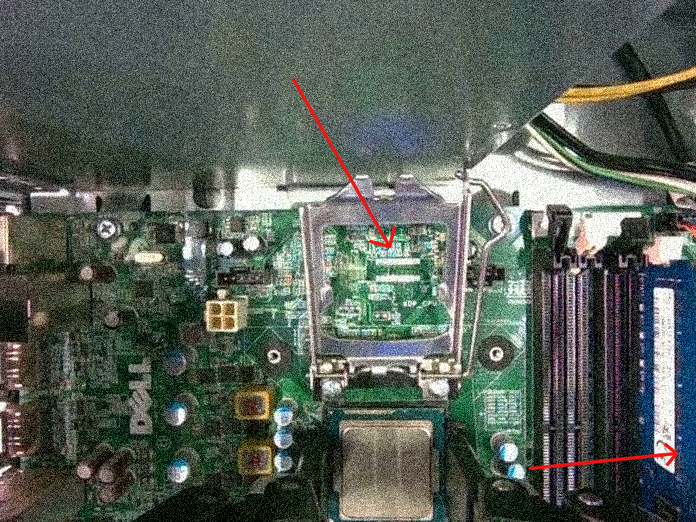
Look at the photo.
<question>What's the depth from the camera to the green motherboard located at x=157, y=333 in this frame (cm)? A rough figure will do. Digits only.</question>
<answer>16</answer>
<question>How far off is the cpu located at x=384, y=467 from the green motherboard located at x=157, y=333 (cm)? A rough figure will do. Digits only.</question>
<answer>9</answer>
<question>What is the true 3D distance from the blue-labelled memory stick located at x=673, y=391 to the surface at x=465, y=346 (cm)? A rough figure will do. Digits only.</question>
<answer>6</answer>
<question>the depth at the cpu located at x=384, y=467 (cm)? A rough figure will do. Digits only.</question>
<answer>15</answer>
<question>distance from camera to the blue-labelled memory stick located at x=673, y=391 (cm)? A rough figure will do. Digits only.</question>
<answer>13</answer>
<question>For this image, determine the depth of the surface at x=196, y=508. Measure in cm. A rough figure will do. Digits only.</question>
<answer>10</answer>
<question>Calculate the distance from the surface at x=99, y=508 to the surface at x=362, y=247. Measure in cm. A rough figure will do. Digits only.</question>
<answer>13</answer>
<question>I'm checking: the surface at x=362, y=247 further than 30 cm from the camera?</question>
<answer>no</answer>
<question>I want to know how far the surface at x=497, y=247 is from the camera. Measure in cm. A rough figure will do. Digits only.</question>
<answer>16</answer>
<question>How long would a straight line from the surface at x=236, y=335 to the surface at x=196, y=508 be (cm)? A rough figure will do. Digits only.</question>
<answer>7</answer>
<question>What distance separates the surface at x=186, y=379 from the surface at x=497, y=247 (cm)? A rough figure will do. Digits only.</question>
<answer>11</answer>
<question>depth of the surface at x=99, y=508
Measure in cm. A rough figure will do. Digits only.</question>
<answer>16</answer>
